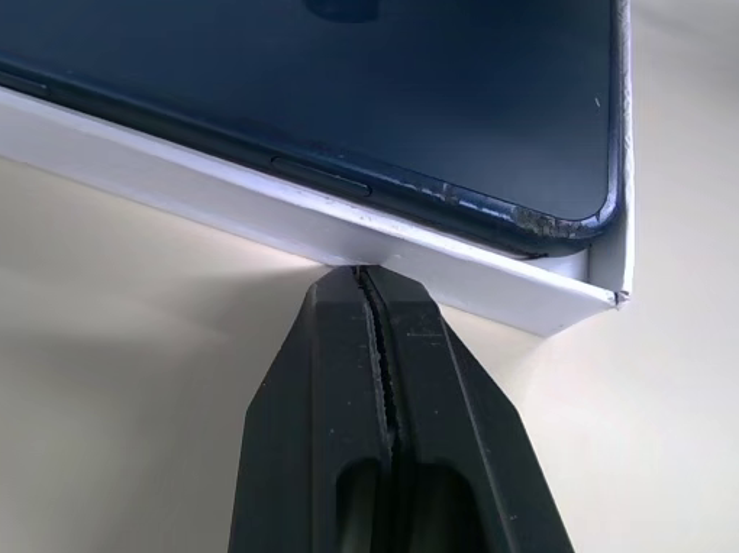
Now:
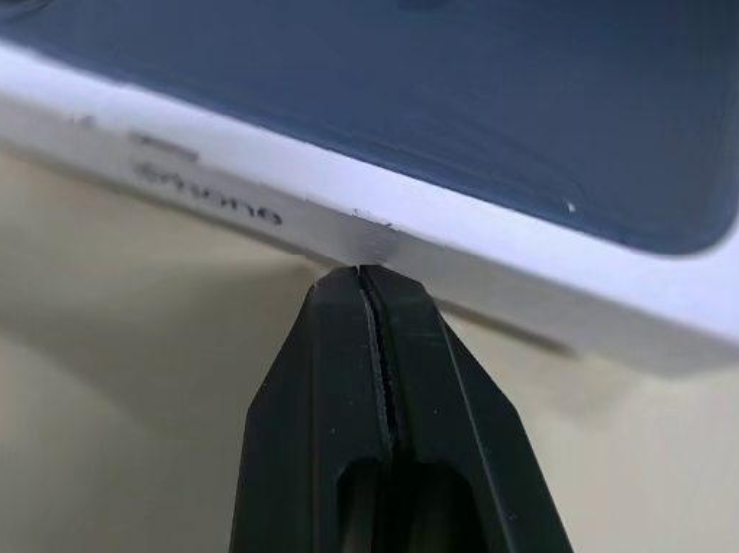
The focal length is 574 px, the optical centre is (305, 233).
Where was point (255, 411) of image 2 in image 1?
on the gripper
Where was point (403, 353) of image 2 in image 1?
on the gripper
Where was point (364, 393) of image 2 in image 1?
on the gripper
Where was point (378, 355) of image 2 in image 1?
on the gripper
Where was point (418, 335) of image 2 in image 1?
on the gripper
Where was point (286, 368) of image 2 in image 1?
on the gripper
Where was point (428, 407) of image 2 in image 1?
on the gripper
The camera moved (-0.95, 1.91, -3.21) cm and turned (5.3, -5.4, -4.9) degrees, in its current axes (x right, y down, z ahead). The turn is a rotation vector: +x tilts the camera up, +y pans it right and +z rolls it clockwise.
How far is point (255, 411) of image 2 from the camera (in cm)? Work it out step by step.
Match in image 1: it moves with the camera, so can't triangulate
Depth by eye: about 6.5 cm
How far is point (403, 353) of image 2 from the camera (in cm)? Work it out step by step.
Match in image 1: it moves with the camera, so can't triangulate
Depth by eye: about 6.8 cm
